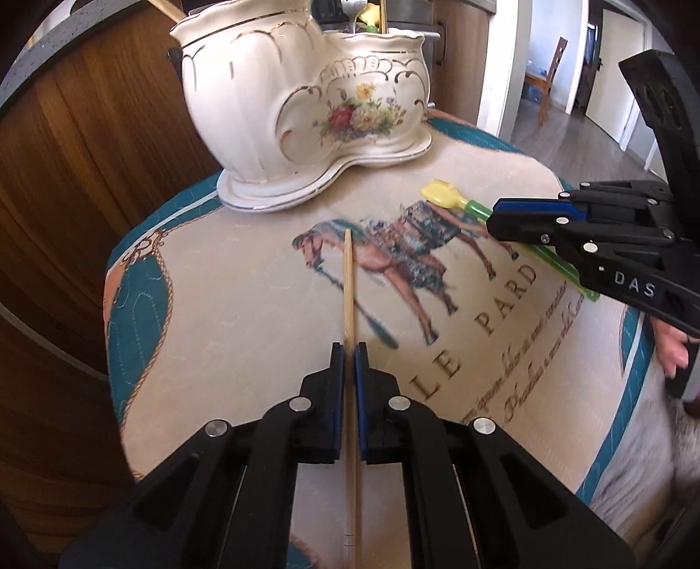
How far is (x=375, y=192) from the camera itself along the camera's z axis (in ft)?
0.63

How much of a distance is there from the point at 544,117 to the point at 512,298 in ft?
8.51

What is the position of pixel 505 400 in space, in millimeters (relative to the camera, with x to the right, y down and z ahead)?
(78, 56, 108)

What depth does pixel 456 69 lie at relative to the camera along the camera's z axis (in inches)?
23.46

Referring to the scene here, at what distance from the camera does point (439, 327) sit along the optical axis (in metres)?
0.13

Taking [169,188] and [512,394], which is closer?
[512,394]

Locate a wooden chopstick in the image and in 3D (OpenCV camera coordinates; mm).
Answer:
(348, 285), at (1, -1, 151)

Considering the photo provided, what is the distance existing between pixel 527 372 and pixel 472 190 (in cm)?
14.5

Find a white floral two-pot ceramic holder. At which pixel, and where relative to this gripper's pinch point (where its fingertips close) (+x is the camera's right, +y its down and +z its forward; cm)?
(306,109), offset (-2.2, -13.0, -0.9)

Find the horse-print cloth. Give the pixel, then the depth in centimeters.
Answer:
(262,315), 14.4 centimeters

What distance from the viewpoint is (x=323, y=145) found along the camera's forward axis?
157 millimetres

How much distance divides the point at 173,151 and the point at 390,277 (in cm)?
35.6

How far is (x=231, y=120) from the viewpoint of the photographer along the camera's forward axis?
0.11 meters

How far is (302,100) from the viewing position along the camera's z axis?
11.6 cm

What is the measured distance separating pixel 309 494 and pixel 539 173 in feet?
1.05

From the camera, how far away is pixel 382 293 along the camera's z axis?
14.6 centimetres

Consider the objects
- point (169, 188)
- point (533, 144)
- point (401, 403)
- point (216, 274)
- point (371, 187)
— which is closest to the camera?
point (401, 403)

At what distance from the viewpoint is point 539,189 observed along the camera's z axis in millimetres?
191

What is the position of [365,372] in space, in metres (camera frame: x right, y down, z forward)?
(0.007, 0.031, 0.095)

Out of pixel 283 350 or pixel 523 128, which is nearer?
pixel 283 350
